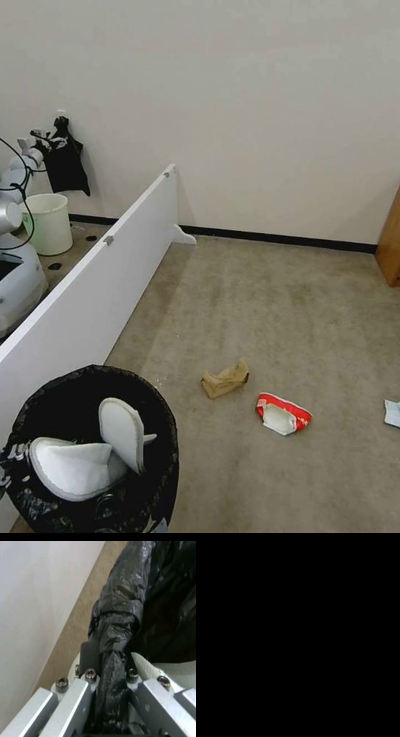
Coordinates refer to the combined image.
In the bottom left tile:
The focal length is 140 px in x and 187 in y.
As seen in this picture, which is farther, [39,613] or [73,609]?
[73,609]

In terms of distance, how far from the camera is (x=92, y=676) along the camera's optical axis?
0.099 meters

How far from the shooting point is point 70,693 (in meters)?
0.082

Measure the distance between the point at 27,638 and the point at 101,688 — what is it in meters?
0.262

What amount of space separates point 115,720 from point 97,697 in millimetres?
14

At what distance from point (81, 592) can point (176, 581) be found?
561 mm

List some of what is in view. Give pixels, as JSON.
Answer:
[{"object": "bunched black bag", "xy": [121, 607]}]

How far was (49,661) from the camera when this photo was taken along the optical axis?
0.503 meters

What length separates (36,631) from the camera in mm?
333

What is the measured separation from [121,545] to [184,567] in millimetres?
863

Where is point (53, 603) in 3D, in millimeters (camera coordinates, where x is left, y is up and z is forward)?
(119, 70, 373)

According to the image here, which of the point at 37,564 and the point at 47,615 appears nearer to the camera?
the point at 37,564

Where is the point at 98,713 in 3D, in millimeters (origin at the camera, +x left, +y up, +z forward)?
(0, -34, 89)

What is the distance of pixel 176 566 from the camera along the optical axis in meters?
0.155

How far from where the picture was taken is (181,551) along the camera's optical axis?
0.146 meters

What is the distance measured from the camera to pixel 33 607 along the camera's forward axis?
0.286 m

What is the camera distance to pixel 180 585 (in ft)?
0.551

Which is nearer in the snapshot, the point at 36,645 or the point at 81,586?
the point at 36,645
